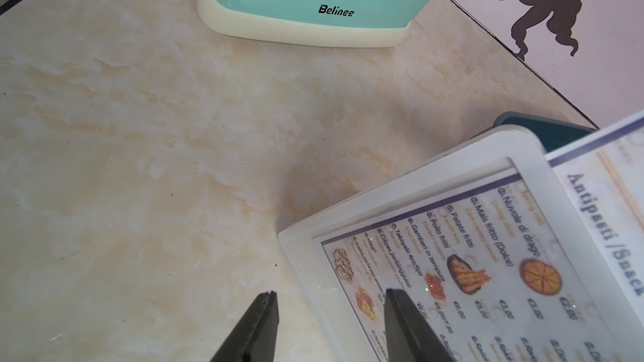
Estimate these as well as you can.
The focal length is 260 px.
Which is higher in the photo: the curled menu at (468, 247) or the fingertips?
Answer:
The curled menu at (468, 247) is higher in the photo.
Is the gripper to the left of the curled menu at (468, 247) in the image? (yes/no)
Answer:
yes
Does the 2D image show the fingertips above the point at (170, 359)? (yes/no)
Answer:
Yes.
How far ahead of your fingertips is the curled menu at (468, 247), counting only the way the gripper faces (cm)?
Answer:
Estimated 3.6cm.
